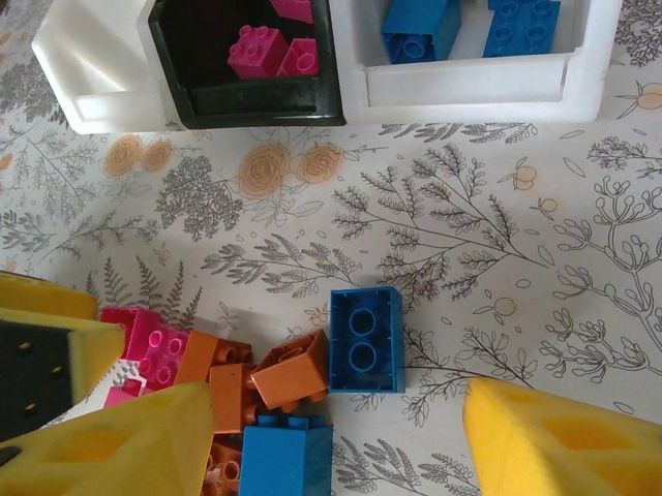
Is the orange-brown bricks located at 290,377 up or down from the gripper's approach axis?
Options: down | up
down
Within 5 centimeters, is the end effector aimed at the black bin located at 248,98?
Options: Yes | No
No
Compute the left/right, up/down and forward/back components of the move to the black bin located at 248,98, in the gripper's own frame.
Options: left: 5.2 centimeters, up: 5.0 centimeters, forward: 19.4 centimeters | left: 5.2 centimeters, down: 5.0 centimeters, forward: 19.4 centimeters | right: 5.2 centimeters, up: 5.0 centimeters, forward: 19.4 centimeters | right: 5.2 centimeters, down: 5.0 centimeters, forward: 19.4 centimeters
left: 5.2 centimeters, up: 5.0 centimeters, forward: 19.4 centimeters
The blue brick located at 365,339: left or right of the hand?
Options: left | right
right
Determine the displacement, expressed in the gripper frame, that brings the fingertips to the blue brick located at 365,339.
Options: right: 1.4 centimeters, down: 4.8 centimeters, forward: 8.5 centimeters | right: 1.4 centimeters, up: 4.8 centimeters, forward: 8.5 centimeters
right: 1.4 centimeters, down: 4.8 centimeters, forward: 8.5 centimeters
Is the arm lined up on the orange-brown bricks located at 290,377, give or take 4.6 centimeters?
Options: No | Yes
No
